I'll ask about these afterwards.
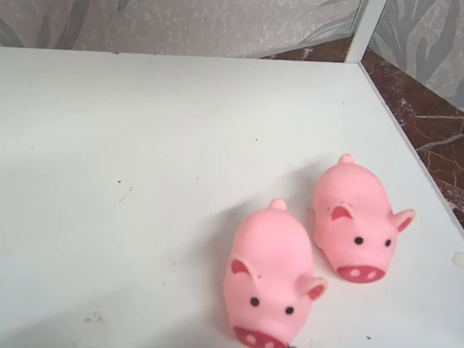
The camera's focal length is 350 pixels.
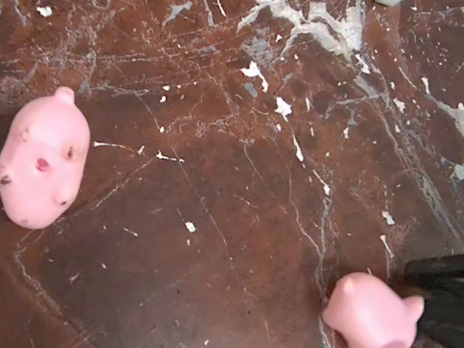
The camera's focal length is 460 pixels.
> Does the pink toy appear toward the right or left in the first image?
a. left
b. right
b
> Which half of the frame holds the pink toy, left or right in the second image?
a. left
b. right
a
